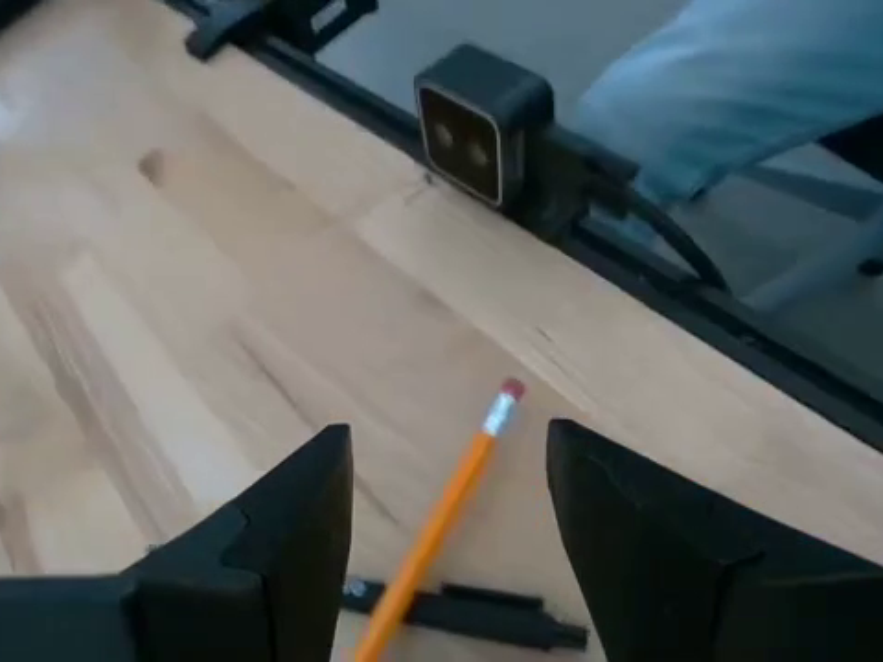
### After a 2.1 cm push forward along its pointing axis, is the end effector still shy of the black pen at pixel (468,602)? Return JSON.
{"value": true}

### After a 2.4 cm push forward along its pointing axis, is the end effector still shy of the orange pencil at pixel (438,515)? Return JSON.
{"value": true}

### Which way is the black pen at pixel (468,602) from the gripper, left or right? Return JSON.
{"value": "right"}

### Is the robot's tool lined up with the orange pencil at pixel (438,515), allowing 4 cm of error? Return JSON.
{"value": false}

